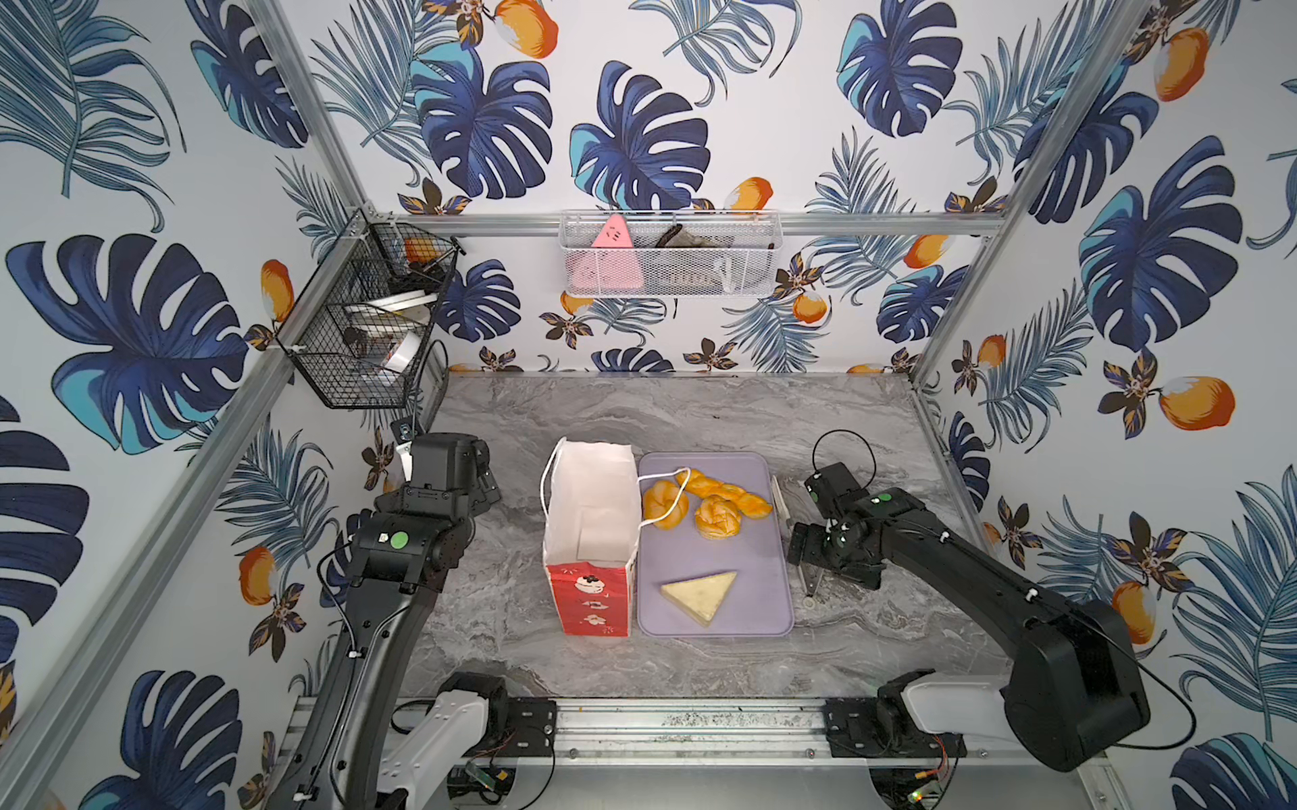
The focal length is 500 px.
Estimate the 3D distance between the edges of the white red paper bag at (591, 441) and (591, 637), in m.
0.326
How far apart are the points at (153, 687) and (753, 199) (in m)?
1.085
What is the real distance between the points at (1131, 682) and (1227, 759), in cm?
33.5
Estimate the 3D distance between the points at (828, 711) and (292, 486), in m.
0.892
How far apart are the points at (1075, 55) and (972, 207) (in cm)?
24.1
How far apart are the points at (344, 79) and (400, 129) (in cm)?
9.2
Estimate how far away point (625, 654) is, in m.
0.833
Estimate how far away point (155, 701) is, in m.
0.550
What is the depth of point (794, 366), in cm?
126.4
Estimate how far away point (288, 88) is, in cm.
76.4
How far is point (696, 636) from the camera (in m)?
0.847
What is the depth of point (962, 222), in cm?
95.9
